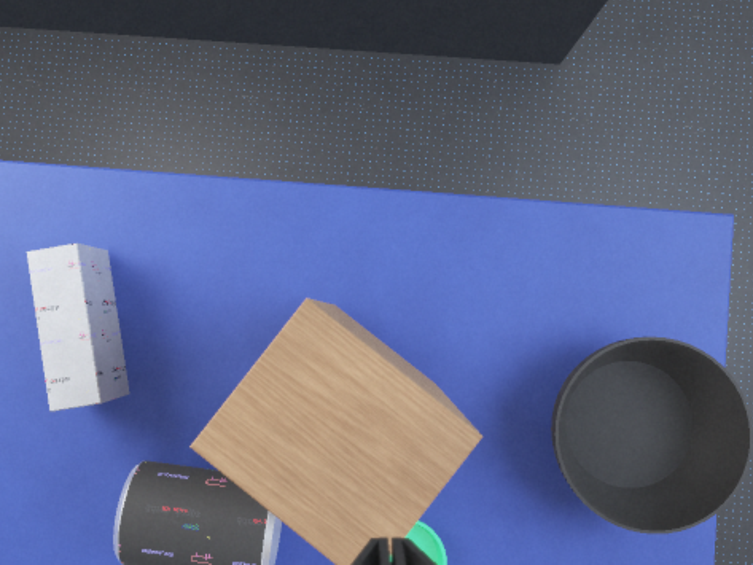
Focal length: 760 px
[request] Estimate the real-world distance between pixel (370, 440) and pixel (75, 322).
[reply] Approx. 0.290 meters
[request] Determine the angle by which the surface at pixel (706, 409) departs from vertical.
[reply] Approx. 31°
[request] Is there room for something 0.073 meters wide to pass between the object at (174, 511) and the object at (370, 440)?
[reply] No
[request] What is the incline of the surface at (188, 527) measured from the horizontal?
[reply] Approx. 8°
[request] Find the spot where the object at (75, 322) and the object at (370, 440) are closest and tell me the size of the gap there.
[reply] Approx. 0.110 meters
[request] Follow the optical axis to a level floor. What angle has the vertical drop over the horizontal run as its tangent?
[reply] Approx. 88°
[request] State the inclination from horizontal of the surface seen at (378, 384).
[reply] Approx. 0°
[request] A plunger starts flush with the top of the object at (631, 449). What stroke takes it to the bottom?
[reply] Approx. 0.052 meters
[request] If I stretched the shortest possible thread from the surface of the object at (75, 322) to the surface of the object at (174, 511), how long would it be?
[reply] Approx. 0.050 meters
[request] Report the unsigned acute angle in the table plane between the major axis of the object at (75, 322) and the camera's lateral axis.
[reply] Approx. 80°
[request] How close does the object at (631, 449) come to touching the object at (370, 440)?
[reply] Approx. 0.082 meters
